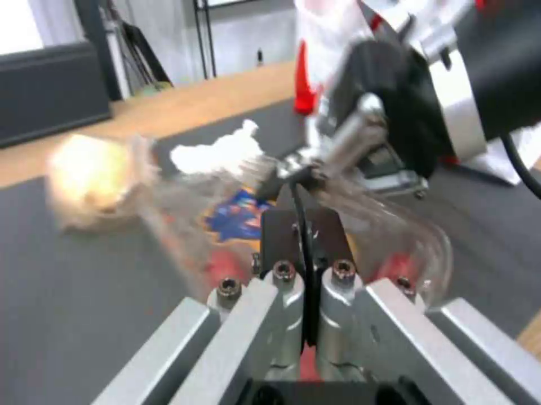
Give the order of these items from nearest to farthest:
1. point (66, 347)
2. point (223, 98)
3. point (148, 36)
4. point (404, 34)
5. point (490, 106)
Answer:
point (490, 106) < point (404, 34) < point (66, 347) < point (223, 98) < point (148, 36)

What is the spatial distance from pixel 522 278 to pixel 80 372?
0.288 meters

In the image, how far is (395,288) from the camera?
0.271ft

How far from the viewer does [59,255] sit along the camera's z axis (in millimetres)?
234

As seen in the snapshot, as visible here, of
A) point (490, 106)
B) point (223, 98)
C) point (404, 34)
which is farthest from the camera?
point (223, 98)

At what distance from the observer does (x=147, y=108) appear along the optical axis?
54.5 cm

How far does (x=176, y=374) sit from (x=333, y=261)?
0.060 m

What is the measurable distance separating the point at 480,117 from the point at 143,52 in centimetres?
228.1

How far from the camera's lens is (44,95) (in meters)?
0.446

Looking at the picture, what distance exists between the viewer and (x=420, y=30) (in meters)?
0.132

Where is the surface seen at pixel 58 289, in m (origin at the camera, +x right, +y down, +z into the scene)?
(-0.160, 0.050, 0.207)

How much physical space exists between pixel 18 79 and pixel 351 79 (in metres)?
0.529

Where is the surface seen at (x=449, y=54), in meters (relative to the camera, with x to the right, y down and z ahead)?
(0.081, -0.049, 0.120)

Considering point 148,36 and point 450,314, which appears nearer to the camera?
point 450,314

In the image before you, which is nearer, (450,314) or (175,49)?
(450,314)

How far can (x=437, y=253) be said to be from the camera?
208mm

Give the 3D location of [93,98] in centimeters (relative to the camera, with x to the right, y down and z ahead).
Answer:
(-30.9, -13.7, 47.9)

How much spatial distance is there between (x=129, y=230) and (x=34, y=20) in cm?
50.7

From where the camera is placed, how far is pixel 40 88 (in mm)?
440

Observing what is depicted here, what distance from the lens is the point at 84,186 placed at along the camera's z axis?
251 millimetres

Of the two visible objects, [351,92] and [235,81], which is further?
[235,81]

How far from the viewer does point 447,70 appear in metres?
0.121

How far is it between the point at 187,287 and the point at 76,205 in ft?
0.434
